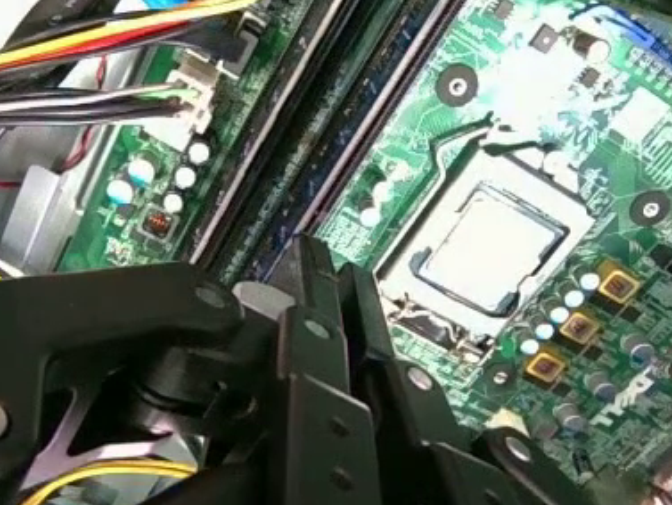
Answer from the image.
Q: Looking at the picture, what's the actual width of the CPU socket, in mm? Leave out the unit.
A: 58
